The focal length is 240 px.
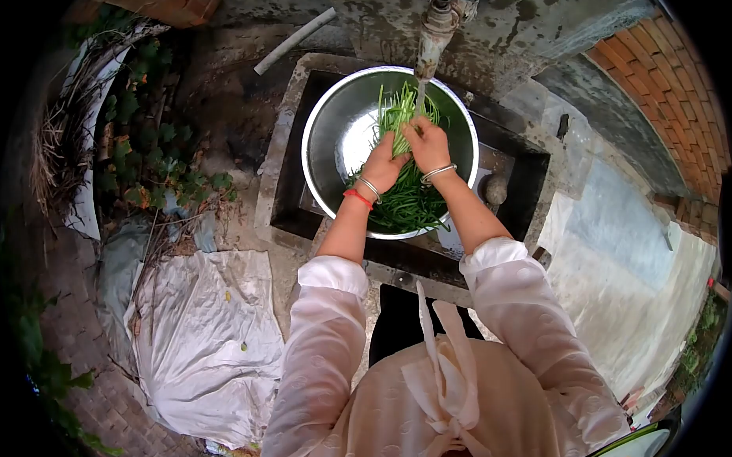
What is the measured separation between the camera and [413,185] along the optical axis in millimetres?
497

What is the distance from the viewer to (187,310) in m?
1.258

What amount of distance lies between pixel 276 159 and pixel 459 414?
2.123 ft

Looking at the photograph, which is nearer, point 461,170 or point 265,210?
point 461,170

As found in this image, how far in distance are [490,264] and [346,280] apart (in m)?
0.207

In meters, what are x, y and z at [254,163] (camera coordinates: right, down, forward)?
(-0.616, -0.360, 1.206)

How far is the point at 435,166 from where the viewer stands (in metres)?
0.358

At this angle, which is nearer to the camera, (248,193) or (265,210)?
(265,210)

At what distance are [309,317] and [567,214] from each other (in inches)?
48.01

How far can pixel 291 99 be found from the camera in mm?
552

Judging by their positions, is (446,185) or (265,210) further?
(265,210)

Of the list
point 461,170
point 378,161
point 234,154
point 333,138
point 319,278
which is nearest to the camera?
point 319,278

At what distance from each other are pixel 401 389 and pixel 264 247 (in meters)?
1.247

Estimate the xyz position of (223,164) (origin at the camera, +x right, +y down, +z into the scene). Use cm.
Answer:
(-82.2, -36.5, 118.8)

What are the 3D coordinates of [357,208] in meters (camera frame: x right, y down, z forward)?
(-0.013, -0.030, 0.367)

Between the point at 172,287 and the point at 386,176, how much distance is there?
70.09 inches

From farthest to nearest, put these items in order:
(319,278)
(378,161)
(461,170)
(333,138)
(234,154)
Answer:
1. (234,154)
2. (333,138)
3. (461,170)
4. (378,161)
5. (319,278)

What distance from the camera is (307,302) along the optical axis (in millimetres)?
329

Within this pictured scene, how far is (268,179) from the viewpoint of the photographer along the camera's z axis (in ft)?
2.008

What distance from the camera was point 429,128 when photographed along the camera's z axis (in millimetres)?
362

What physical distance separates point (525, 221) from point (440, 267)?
0.287 metres

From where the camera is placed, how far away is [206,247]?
1.296 metres

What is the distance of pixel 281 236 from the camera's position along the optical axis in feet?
2.137
